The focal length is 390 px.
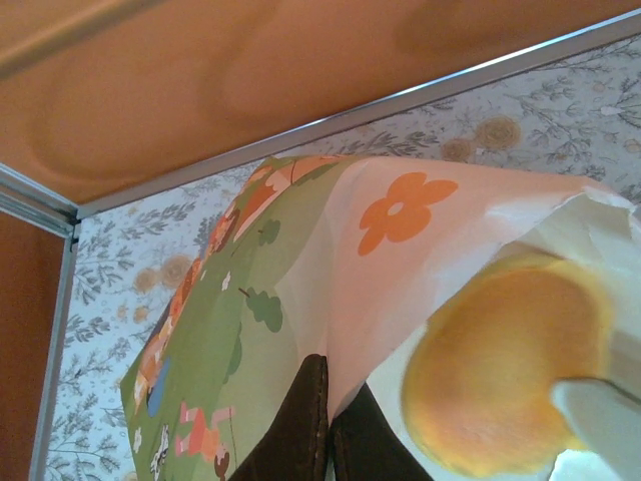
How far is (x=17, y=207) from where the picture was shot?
49.0 centimetres

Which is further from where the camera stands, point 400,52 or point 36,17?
point 400,52

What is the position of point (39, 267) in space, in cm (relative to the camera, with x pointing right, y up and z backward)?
(-37.2, -3.6, -51.1)

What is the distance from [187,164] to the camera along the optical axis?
0.507 meters

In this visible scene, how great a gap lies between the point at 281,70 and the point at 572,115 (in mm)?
280

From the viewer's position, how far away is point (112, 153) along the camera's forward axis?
0.473 meters

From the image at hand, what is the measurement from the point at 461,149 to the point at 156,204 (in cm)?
35.2

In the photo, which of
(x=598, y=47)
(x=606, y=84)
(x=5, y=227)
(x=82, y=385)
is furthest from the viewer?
(x=5, y=227)

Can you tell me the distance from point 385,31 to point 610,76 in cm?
21.1

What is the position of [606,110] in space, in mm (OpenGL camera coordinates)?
(253, 114, -343)

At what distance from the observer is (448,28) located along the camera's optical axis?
1.261ft

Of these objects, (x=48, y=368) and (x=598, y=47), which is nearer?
(x=598, y=47)

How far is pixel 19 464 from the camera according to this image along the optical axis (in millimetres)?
416

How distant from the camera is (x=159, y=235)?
1.488 ft

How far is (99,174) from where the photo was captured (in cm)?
50.2

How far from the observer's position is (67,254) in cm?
52.2

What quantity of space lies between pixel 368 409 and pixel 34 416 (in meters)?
0.530
